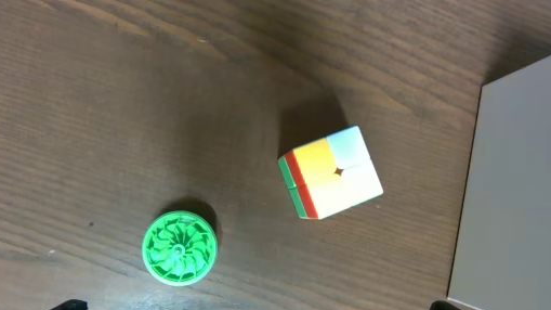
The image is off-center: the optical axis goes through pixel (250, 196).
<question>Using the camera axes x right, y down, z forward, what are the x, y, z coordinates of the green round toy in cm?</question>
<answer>[-4.9, 3.2, 24.1]</answer>
